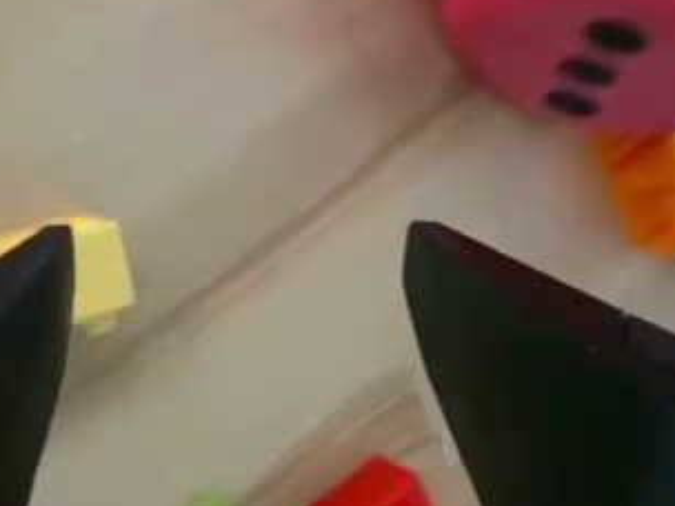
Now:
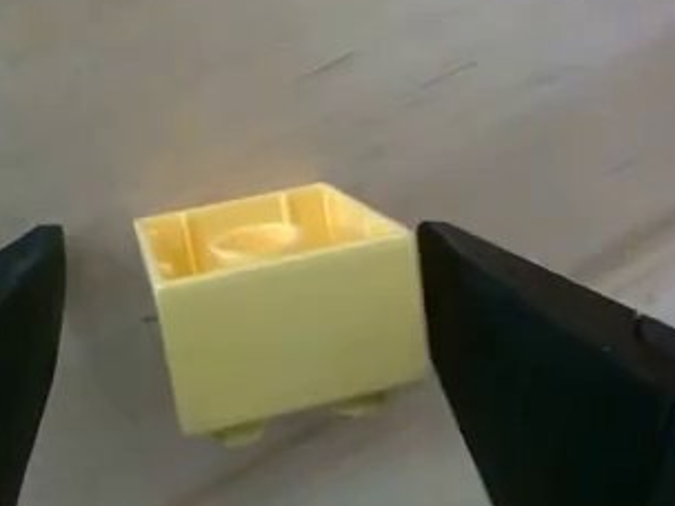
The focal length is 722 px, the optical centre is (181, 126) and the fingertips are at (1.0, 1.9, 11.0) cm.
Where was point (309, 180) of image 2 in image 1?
[74, 211]
